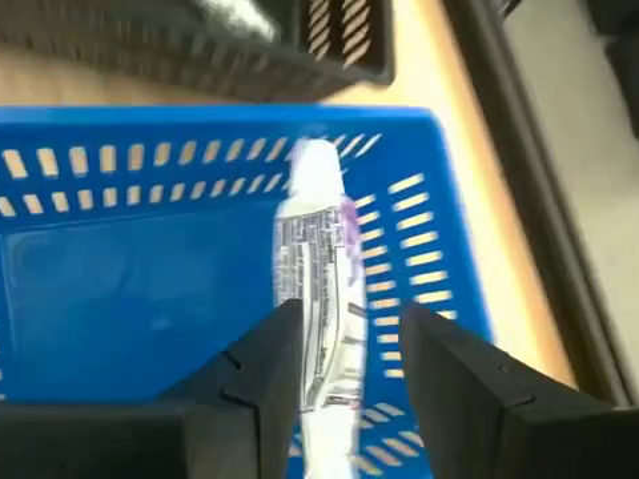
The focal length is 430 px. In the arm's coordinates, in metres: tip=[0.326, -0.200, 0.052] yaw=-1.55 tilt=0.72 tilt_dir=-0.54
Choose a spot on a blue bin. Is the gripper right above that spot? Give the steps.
Blue bin: pixel (85, 213)
Spot straight below the gripper: (345, 318)
Error right in the image ≈ -0.068 m
Error up in the image ≈ 0.033 m
Image right, in the arm's axes = (cos(yaw), sin(yaw)) = (cos(-1.55), sin(-1.55)) = (0.021, -1.000)
Image up, in the arm's axes = (-sin(yaw), cos(yaw)) = (1.000, 0.021)
Move = error right · image right + error up · image up = -0.068 · (0.021, -1.000) + 0.033 · (1.000, 0.021) = (0.032, 0.069) m
Target = tip + move = (0.326, -0.200) + (0.032, 0.069) = (0.358, -0.131) m
Distance to move = √(0.032² + 0.069²) = 0.076 m
Lined up (within 0.02 m)? 0.076 ≥ 0.02, so no
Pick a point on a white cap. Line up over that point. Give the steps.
White cap: pixel (316, 166)
Spot straight below the gripper: (345, 318)
Error right in the image ≈ -0.008 m
Error up in the image ≈ 0.044 m
Image right, in the arm's axes = (cos(yaw), sin(yaw)) = (cos(-1.55), sin(-1.55)) = (0.021, -1.000)
Image up, in the arm's axes = (-sin(yaw), cos(yaw)) = (1.000, 0.021)
Move = error right · image right + error up · image up = -0.008 · (0.021, -1.000) + 0.044 · (1.000, 0.021) = (0.044, 0.009) m
Target = tip + move = (0.326, -0.200) + (0.044, 0.009) = (0.370, -0.191) m
Distance to move = √(0.044² + 0.009²) = 0.045 m
Already lined up (within 0.02 m)? 0.045 ≥ 0.02, so no
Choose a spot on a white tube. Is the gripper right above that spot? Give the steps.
White tube: pixel (318, 273)
Spot straight below the gripper: (345, 318)
Error right in the image ≈ -0.008 m
Error up in the image ≈ 0.012 m
Image right, in the arm's axes = (cos(yaw), sin(yaw)) = (cos(-1.55), sin(-1.55)) = (0.021, -1.000)
Image up, in the arm's axes = (-sin(yaw), cos(yaw)) = (1.000, 0.021)
Move = error right · image right + error up · image up = -0.008 · (0.021, -1.000) + 0.012 · (1.000, 0.021) = (0.012, 0.008) m
Target = tip + move = (0.326, -0.200) + (0.012, 0.008) = (0.338, -0.192) m
Distance to move = √(0.012² + 0.008²) = 0.014 m
Lined up (within 0.02 m)? 0.014 < 0.02, so yes
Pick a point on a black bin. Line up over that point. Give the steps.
Black bin: pixel (139, 37)
Spot straight below the gripper: (345, 318)
Error right in the image ≈ -0.059 m
Error up in the image ≈ 0.084 m
Image right, in the arm's axes = (cos(yaw), sin(yaw)) = (cos(-1.55), sin(-1.55)) = (0.021, -1.000)
Image up, in the arm's axes = (-sin(yaw), cos(yaw)) = (1.000, 0.021)
Move = error right · image right + error up · image up = -0.059 · (0.021, -1.000) + 0.084 · (1.000, 0.021) = (0.083, 0.061) m
Target = tip + move = (0.326, -0.200) + (0.083, 0.061) = (0.409, -0.139) m
Distance to move = √(0.083² + 0.061²) = 0.103 m
Already lined up (within 0.02 m)? 0.103 ≥ 0.02, so no
